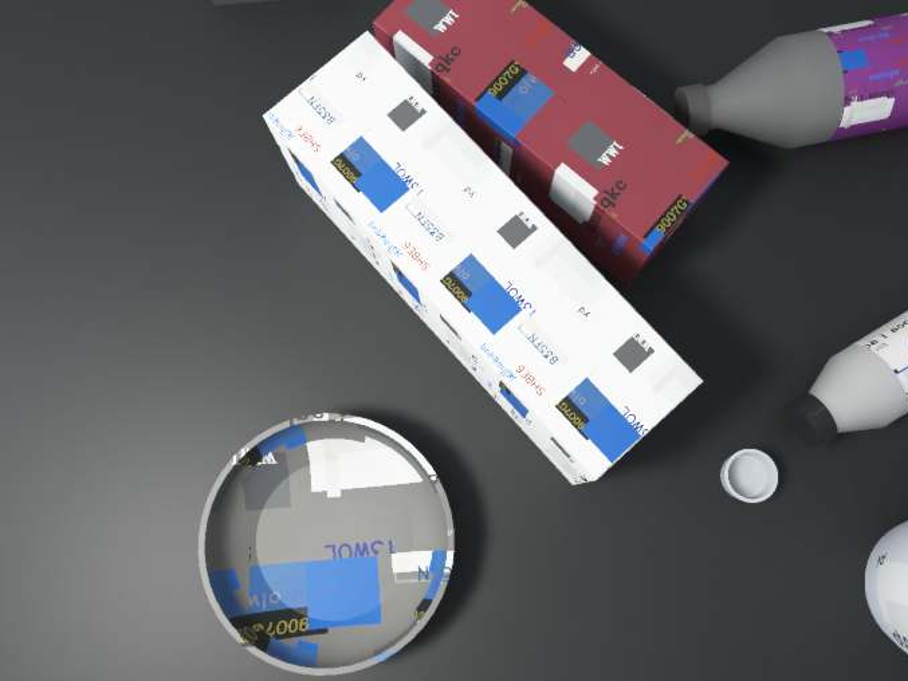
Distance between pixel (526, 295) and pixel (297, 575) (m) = 0.216
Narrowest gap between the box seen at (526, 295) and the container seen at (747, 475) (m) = 0.050
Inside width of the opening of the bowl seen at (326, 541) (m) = 0.136
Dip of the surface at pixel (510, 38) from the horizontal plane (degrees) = 0
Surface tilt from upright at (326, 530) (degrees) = 90
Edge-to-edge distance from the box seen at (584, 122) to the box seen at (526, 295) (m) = 0.013
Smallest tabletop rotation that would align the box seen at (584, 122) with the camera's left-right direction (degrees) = 41
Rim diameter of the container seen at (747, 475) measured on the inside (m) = 0.027
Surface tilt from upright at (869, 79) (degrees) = 64
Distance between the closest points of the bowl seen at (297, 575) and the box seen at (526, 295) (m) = 0.056
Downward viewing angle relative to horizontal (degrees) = 79
